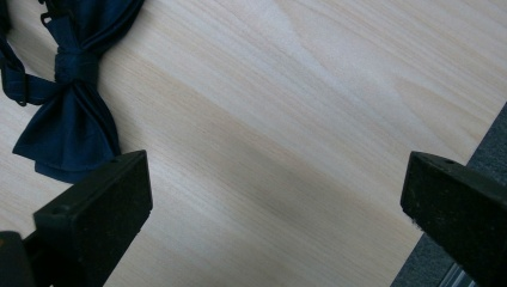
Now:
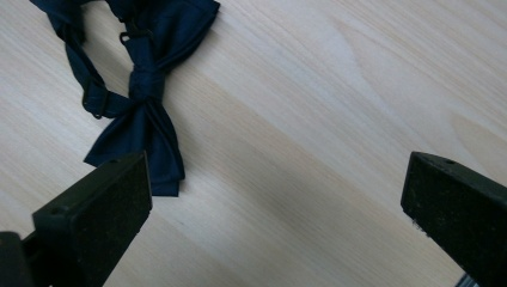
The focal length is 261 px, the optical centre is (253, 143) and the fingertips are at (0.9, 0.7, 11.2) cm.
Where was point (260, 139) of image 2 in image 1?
[201, 118]
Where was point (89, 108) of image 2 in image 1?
[10, 94]
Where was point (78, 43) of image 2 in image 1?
[2, 31]
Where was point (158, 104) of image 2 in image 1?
[90, 88]
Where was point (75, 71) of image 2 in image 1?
out of view
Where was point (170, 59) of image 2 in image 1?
[96, 39]
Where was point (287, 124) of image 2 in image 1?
[228, 101]
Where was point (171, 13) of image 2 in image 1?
out of view
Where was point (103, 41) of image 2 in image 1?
[31, 28]
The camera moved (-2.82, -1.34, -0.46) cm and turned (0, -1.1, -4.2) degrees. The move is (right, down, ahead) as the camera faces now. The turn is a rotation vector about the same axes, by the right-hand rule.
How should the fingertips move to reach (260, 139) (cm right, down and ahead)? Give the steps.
Same point in image 1: (201, 118)
Lens distortion: small
Corrected for the turn = (201, 118) rotated by (0, 1.1, 4.2) degrees = (208, 115)
Disparity in x = 208 - 260 = -52 px
Pixels from centre = 208 - 253 = -45 px
Depth = (focal length · move right - pixels from centre · move ahead) / disparity = (261 · (-2.82) - (-45) · (-0.46)) / (-52) = (-736.02 - 20.7) / (-52) = -756.72 / (-52) = 14.6 cm
Right of the camera = (x - centre x) · depth / focal length = (260 - 253) · 14.6 / 261 = 0.4 cm
Down from the camera = (y - centre y) · depth / focal length = (139 - 143) · 14.6 / 261 = -0.2 cm
Offset = (right, down, depth) - fingertips = (0.4, -0.2, 14.6) - (0.9, 0.7, 11.2) = (-0.5, -0.9, 3.4) cm
Between the fingers? no
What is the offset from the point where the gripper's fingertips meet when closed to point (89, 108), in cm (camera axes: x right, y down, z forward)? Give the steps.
Same point in image 1: (10, 94)
Lens distortion: small
Corrected for the turn = (10, 94) rotated by (0, 1.1, 4.2) degrees = (23, 78)
Disparity in x = 23 - 89 = -66 px
Pixels from centre = 23 - 253 = -230 px
Depth = (focal length · move right - pixels from centre · move ahead) / disparity = (261 · (-2.82) - (-230) · (-0.46)) / (-66) = (-736.02 - 105.8) / (-66) = -841.82 / (-66) = 12.8 cm
Right of the camera = (x - centre x) · depth / focal length = (89 - 253) · 12.8 / 261 = -8.0 cm
Down from the camera = (y - centre y) · depth / focal length = (108 - 143) · 12.8 / 261 = -1.7 cm
Offset = (right, down, depth) - fingertips = (-8.0, -1.7, 12.8) - (0.9, 0.7, 11.2) = (-8.9, -2.4, 1.6) cm
Between the fingers? no
